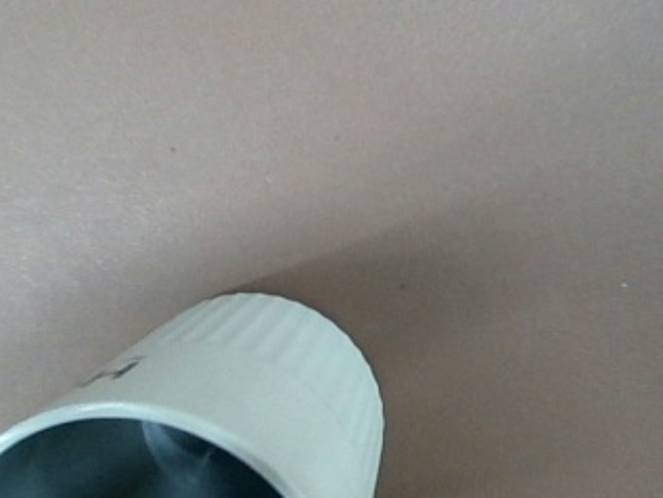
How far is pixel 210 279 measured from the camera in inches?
9.25

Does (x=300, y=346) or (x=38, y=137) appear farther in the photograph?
(x=38, y=137)

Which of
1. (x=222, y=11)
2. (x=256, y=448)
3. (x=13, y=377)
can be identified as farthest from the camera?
(x=13, y=377)

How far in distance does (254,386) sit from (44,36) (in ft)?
0.427

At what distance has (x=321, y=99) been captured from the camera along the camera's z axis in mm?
221

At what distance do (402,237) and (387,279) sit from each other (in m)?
0.013

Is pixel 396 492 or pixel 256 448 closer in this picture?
pixel 256 448

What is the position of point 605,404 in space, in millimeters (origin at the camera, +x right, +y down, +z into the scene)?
(77, 44, 223)

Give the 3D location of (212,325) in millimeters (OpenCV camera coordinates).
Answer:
(-27, 18, 188)

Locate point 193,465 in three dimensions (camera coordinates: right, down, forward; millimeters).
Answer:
(-36, 57, 215)

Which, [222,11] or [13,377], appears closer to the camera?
[222,11]

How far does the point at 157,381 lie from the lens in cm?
14.6

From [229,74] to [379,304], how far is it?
7.6 cm

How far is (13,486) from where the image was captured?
6.15 inches

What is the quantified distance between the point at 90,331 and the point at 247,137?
0.249ft

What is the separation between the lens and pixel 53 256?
9.50 inches

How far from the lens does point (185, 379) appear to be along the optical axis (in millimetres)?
149

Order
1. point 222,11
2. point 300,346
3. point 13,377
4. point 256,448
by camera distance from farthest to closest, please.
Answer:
point 13,377 → point 222,11 → point 300,346 → point 256,448

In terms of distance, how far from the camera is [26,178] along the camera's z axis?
238 mm

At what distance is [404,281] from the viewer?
8.92 inches

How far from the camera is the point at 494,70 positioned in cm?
21.2

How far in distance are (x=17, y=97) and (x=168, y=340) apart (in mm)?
101
